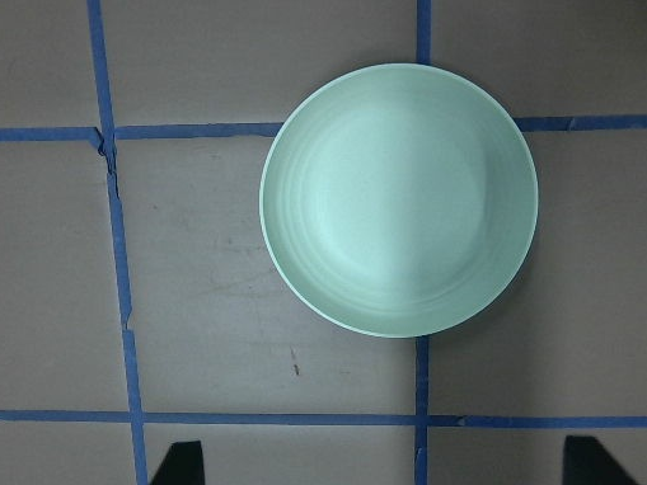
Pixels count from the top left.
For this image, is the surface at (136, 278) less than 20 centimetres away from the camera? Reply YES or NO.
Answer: NO
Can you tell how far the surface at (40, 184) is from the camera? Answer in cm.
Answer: 46.9 centimetres
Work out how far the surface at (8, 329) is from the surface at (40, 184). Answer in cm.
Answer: 12.9 centimetres
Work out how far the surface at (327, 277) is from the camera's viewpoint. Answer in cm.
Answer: 45.8 centimetres
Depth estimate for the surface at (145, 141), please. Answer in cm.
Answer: 45.5 centimetres
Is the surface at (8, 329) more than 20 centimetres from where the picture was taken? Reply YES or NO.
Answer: YES
